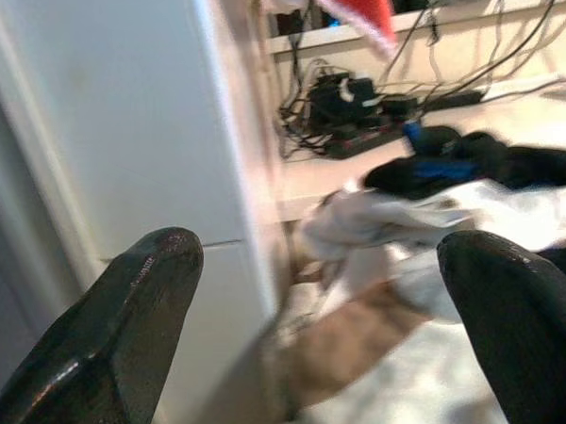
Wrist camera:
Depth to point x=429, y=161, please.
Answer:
The camera is 27.6 centimetres from point x=429, y=161.
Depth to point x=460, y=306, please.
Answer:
The camera is 9.2 centimetres from point x=460, y=306.
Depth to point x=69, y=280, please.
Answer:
The camera is 33.0 centimetres from point x=69, y=280.
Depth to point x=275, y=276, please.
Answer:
The camera is 40.3 centimetres from point x=275, y=276.
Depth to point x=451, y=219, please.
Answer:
The camera is 27.3 centimetres from point x=451, y=219.
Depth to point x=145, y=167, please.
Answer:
The camera is 30.2 centimetres from point x=145, y=167.
